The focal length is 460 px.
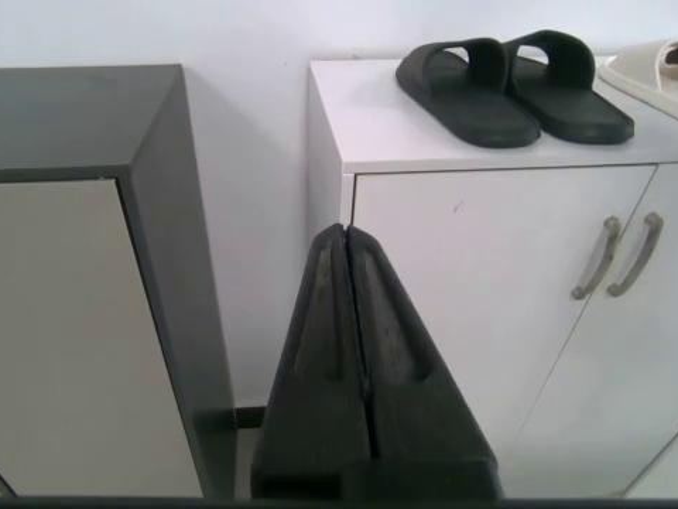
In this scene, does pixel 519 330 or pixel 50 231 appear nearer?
pixel 50 231

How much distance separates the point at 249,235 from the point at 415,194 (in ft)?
1.21

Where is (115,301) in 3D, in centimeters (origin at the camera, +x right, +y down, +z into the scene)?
(-18.3, 3.9, 36.4)

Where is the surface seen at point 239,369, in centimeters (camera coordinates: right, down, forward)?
(-18.8, 21.7, 85.3)

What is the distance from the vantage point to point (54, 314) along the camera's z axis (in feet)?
1.20

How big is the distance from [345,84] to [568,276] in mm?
271

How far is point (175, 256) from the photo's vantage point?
441mm

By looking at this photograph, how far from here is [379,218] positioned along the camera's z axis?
35.6cm

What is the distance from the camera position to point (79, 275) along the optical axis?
1.120ft

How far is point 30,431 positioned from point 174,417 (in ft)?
0.53

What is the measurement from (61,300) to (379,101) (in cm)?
32.0

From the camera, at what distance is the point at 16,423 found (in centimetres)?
46.2

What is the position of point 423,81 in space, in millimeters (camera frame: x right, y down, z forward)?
(73, -151, 410)

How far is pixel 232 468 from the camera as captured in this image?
826 millimetres

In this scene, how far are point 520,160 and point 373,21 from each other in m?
0.27

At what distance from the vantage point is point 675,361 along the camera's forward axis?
0.54 metres

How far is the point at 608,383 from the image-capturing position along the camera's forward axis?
54.9 cm

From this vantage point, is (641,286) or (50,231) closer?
(50,231)

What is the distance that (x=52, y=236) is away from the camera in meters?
0.32

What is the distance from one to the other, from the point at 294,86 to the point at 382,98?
0.514 feet
